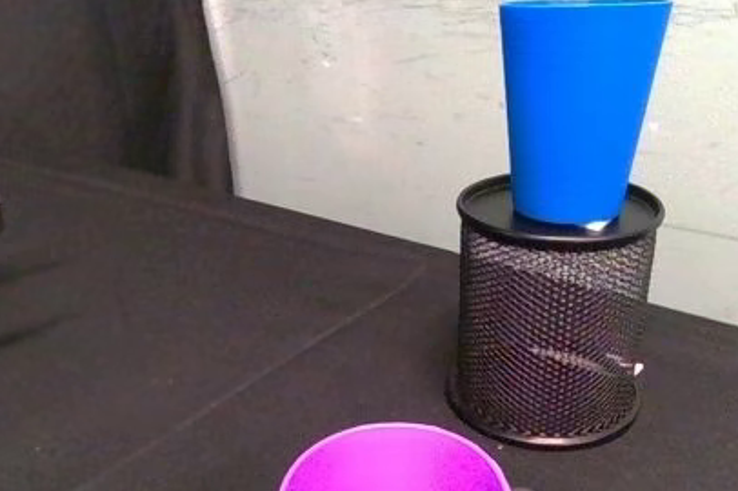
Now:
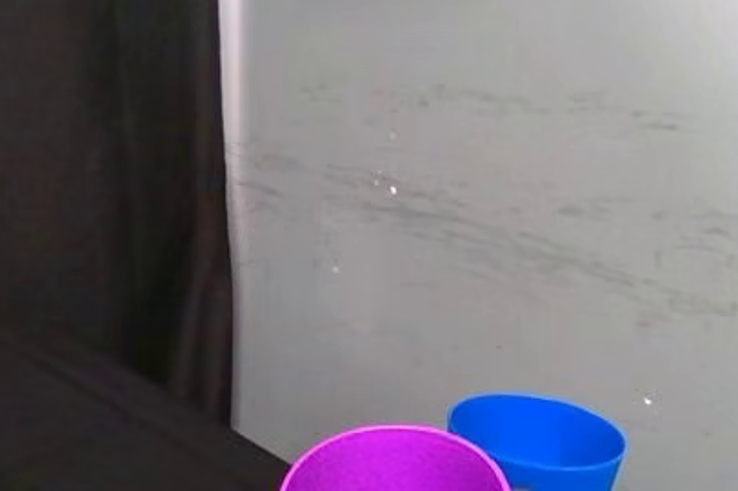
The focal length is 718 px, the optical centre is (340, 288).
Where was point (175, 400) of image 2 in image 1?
[192, 186]
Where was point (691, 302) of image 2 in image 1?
[693, 13]
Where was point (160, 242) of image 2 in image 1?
[144, 61]
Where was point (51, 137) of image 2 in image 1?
out of view
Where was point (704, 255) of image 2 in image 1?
out of view
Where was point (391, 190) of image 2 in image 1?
out of view
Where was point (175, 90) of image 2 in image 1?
out of view
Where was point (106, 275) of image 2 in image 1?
[95, 99]
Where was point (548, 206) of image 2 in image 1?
out of view
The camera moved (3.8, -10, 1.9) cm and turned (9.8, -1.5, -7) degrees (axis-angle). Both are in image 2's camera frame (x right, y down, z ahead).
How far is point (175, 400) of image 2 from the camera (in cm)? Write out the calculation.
Match in image 1: (192, 186)
Lens distortion: small
With the camera's turn undone = (192, 186) rotated by (-9.8, 1.5, 7) degrees = (219, 294)
Shift in y = 294 − 400 = -106 px
Pixels from centre = 294 − 288 = 6 px
Depth = (focal length × move down − pixels from centre × move ahead) ÷ shift = (718 × (-10) − 6 × 1.9) ÷ (-106) = (-7180 − 11.4) ÷ (-106) = -7191.4 ÷ (-106) = 67.8 cm
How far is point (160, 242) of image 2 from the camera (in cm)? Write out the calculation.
Match in image 1: (144, 61)
Lens distortion: small
With the camera's turn undone = (144, 61) rotated by (-9.8, 1.5, 7) degrees = (192, 171)
Shift in y = 171 − 242 = -71 px
Pixels from centre = 171 − 288 = -117 px
Depth = (focal length × move down − pixels from centre × move ahead) ÷ shift = (718 × (-10) − (-117) × 1.9) ÷ (-71) = (-7180 − (-222.3)) ÷ (-71) = -6957.7 ÷ (-71) = 98.0 cm
